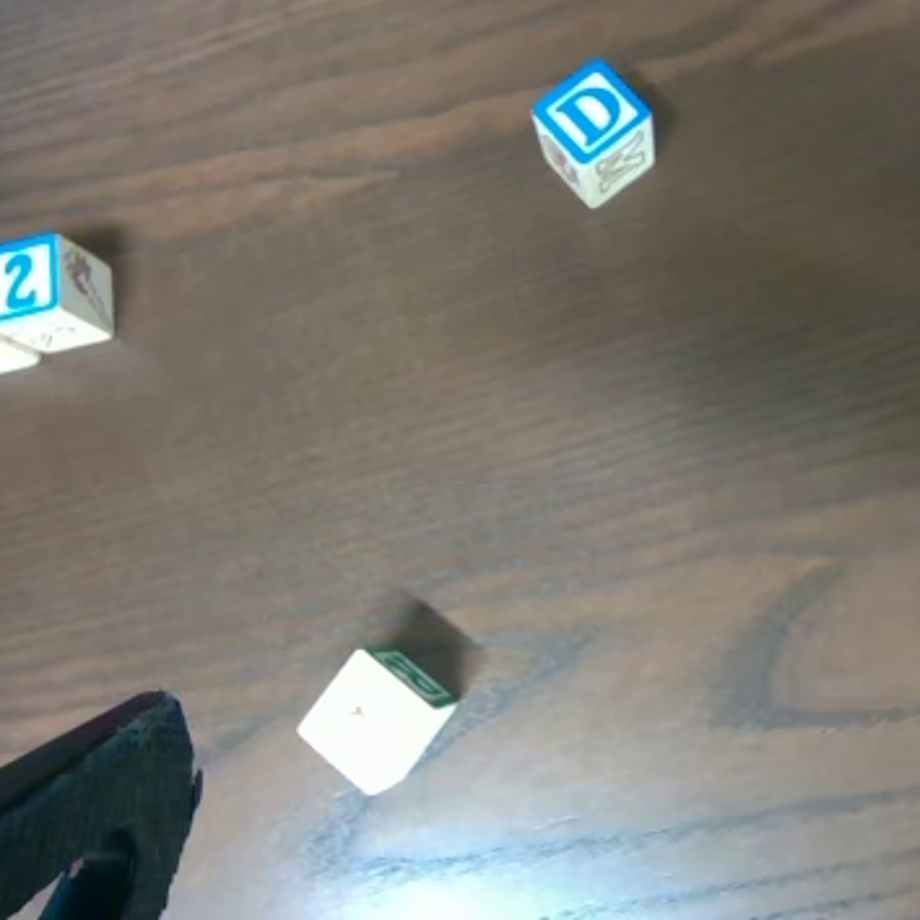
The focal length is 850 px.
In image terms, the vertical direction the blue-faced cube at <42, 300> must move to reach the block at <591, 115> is up.
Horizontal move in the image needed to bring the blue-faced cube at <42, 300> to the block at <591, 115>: right.
